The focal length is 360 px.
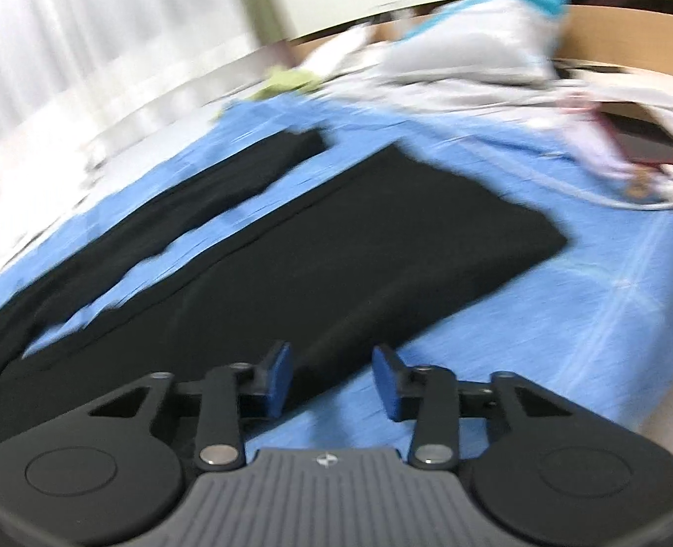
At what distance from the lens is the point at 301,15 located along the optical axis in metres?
1.18

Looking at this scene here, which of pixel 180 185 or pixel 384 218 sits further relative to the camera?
pixel 180 185

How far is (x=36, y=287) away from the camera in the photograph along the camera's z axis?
420 millimetres

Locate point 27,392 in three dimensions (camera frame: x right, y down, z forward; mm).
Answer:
(-294, 119, 246)

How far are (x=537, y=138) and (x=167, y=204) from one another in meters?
0.46

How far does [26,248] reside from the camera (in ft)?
2.62

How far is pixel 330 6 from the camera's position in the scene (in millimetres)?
1004

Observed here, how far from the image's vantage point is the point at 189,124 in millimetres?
1178

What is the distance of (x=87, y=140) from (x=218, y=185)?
1.34 metres

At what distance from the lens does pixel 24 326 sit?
0.33m

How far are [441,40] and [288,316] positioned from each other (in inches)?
19.04

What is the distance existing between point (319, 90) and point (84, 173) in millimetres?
897

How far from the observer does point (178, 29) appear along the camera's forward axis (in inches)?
49.65

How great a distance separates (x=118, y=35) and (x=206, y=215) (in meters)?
1.44

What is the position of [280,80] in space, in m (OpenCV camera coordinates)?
(-0.132, -0.452, 0.776)

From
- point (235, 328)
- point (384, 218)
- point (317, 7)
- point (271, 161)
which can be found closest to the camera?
point (235, 328)

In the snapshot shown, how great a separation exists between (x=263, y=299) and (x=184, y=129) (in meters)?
1.13

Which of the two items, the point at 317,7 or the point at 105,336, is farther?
the point at 317,7

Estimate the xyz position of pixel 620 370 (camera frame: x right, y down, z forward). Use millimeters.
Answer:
(121, 42, 119)

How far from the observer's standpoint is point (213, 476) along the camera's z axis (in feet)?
0.17

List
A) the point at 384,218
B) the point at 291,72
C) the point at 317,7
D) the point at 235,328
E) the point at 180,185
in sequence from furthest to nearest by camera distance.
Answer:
the point at 317,7, the point at 291,72, the point at 180,185, the point at 384,218, the point at 235,328

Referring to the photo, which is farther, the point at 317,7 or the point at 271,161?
the point at 317,7

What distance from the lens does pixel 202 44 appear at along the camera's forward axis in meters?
1.35
